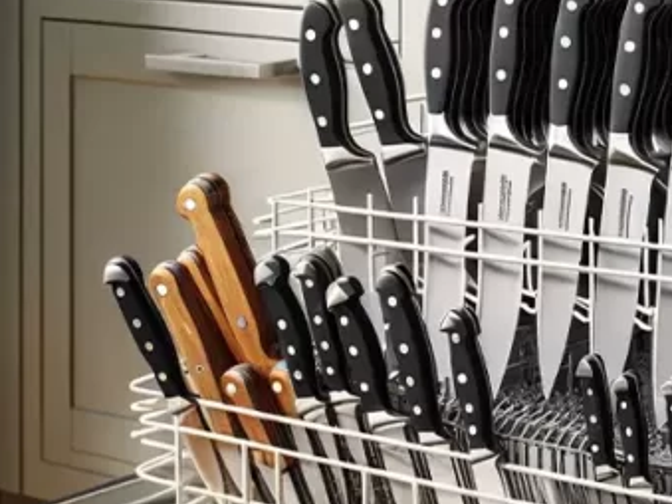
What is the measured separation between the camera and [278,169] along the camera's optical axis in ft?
7.81

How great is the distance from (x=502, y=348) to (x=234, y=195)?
0.78 meters

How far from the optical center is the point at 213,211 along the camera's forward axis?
1.68m

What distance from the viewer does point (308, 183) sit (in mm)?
2356

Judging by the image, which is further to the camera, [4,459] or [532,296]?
[4,459]

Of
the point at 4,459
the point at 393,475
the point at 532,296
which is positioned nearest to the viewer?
the point at 393,475

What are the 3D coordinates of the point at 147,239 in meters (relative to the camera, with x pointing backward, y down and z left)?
(-2.52, -0.01, 0.20)

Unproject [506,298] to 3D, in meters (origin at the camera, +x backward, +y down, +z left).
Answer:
(-1.68, 0.03, -0.12)

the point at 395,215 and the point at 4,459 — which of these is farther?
the point at 4,459

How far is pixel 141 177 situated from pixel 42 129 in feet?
0.54

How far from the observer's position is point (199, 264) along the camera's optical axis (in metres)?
1.69

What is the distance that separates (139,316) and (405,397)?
8.5 inches

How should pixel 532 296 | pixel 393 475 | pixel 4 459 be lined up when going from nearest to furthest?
pixel 393 475 → pixel 532 296 → pixel 4 459

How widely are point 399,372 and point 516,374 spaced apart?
0.28 m

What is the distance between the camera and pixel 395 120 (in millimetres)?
1781

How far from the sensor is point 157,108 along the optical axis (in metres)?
2.49

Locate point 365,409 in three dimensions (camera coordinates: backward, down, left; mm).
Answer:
(-1570, 106, -20)

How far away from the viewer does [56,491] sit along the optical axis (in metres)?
2.68

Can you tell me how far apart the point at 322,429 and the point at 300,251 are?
1.85 ft

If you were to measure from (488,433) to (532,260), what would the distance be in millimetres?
155

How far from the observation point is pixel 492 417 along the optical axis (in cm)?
153

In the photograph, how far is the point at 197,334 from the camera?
65.3 inches
